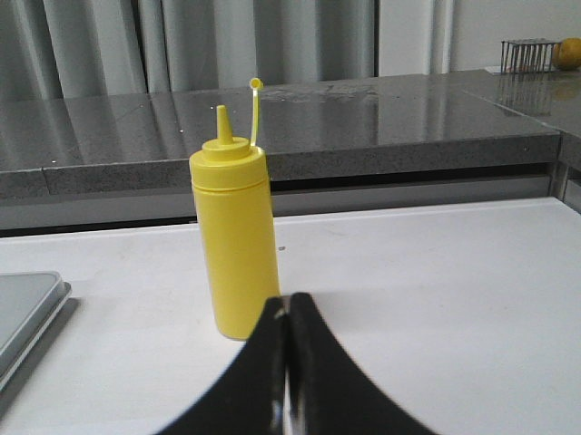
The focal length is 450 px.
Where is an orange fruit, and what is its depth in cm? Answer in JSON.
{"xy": [567, 53], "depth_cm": 97.8}
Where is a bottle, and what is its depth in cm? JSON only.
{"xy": [234, 236], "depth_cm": 35.3}
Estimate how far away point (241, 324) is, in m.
0.39
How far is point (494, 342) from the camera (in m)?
0.37
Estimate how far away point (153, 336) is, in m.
0.41
